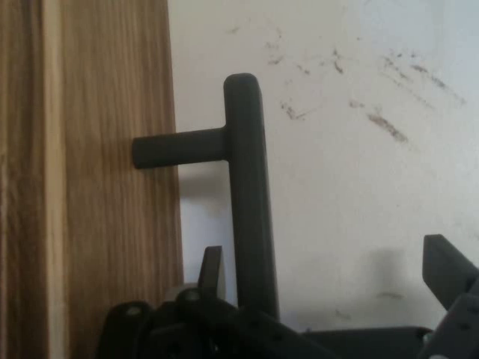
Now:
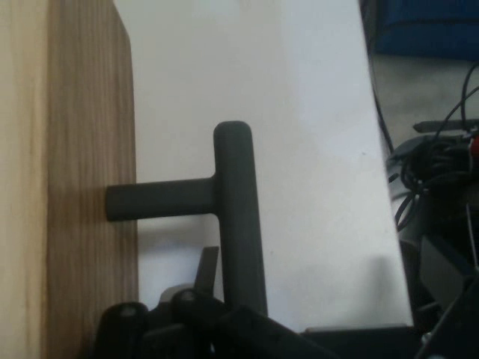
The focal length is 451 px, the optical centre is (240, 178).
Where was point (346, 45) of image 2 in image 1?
out of view
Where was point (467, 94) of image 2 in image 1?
out of view
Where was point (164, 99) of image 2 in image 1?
out of view
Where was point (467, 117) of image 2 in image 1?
out of view
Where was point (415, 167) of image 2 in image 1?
out of view
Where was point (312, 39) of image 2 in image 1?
out of view
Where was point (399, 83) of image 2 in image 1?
out of view
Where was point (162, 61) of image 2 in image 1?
out of view
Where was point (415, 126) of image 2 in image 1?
out of view
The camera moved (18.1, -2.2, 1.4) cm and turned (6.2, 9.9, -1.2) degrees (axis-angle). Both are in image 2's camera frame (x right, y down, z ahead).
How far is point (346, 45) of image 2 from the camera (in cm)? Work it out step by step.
Match in image 1: out of view, so can't triangulate
Depth by eye ≈ 25.5 cm
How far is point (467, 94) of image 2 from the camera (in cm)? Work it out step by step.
Match in image 1: out of view, so can't triangulate
Depth by eye ≈ 83.8 cm
